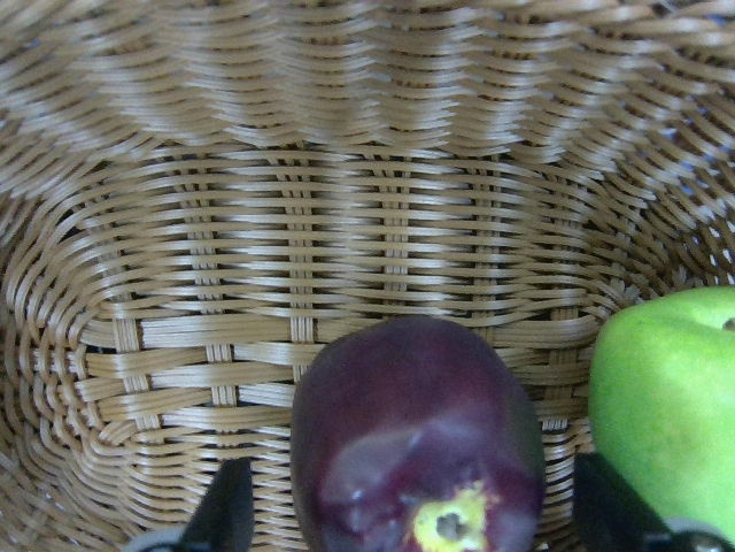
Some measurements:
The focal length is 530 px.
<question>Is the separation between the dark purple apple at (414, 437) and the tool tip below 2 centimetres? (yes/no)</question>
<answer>no</answer>
